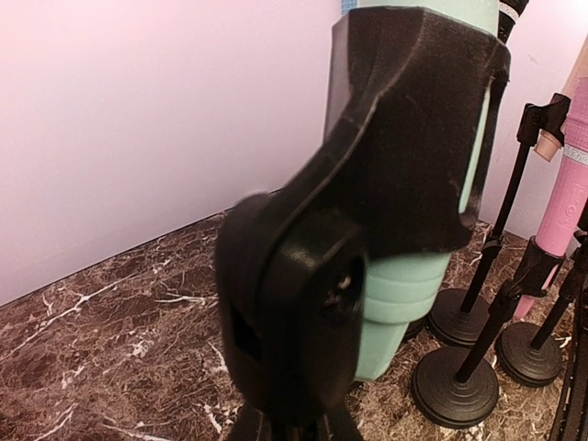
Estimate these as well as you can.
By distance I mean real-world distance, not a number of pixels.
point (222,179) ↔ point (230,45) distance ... 298 millimeters
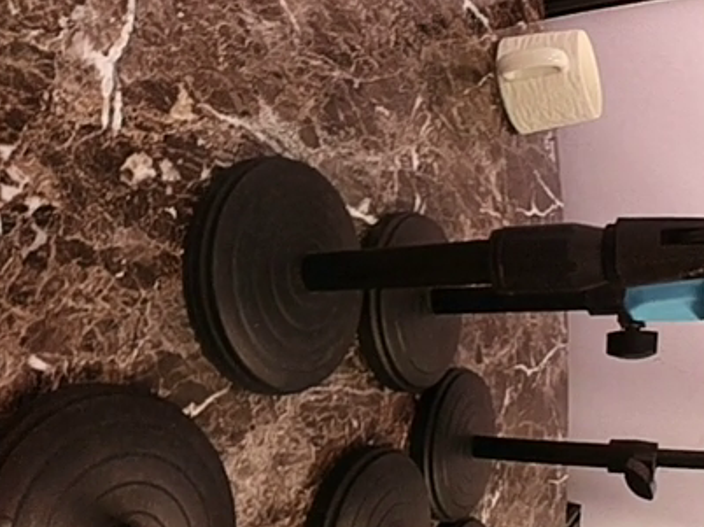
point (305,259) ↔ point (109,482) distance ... 127 millimeters
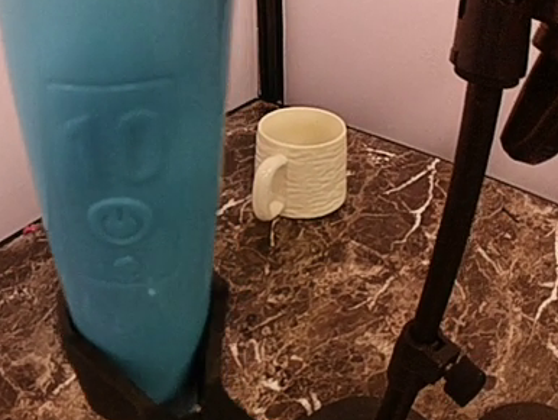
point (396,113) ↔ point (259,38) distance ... 249 millimeters
